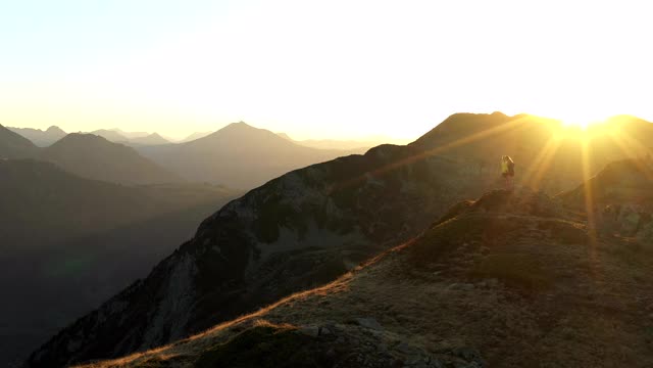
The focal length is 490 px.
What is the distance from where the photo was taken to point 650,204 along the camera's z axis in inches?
2359

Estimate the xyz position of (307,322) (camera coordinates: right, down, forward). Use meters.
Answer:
(-1.00, 7.35, 26.28)

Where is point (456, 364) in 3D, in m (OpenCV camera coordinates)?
(5.31, 7.35, 20.17)

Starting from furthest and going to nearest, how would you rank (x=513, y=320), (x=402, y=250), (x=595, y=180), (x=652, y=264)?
(x=595, y=180)
(x=402, y=250)
(x=652, y=264)
(x=513, y=320)

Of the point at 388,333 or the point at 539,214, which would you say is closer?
the point at 388,333

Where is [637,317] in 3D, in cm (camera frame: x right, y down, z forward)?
(1575, 675, 2506)

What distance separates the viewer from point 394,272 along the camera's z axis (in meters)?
34.8

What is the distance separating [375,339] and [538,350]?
792 cm

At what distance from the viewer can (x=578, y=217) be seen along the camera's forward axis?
161 ft

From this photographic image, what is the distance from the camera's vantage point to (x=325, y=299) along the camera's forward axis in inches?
1207

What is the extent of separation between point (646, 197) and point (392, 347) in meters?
61.1

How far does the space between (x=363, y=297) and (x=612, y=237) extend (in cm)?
2051

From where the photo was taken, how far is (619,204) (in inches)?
2263

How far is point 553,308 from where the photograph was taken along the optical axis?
2614 cm

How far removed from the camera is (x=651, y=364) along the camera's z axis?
839 inches

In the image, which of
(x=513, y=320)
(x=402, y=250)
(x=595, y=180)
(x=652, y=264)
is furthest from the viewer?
(x=595, y=180)

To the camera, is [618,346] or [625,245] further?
[625,245]

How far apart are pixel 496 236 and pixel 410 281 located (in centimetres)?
863

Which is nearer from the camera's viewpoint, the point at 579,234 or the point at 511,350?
the point at 511,350

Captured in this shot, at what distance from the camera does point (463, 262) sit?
110ft

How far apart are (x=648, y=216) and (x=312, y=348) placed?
45.8m

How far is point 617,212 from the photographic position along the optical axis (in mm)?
54562

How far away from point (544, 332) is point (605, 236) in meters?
17.0
